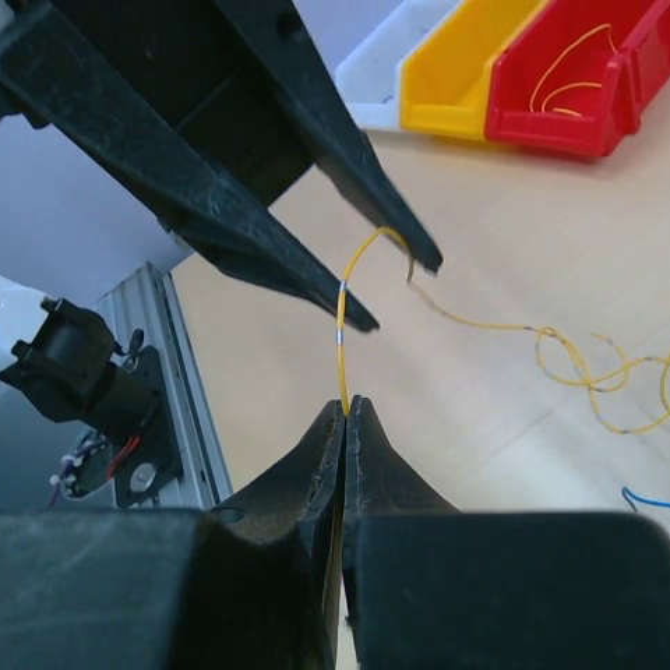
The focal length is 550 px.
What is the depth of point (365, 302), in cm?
50.9
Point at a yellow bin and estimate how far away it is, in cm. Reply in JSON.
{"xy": [445, 76], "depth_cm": 61.2}
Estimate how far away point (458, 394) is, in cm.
40.0
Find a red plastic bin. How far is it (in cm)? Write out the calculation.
Position in the image: (572, 101)
Edge pixels: (492, 78), (667, 78)
Size in pixels = 667 - 492 = 175 px
True size ≈ 15.5 cm
Depth = focal length · true size / size in pixels = 550 · 15.5 / 175 = 48.7 cm
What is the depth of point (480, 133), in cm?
52.9
